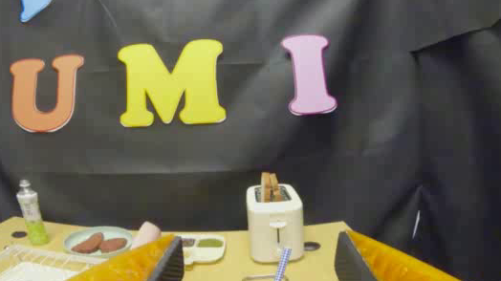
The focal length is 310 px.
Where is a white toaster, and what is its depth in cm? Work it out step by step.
Pixel: (273, 217)
Edges: (247, 225), (302, 221)
Apparent span = sqrt((302 - 247)^2 + (225 - 221)^2) = 55 px
Physical span: about 12.0 cm
Depth = focal length * physical span / apparent span = 310 * 12.0 / 55 = 67.6 cm
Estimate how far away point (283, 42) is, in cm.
100.2
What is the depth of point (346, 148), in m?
1.013
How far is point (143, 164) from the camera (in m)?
0.929
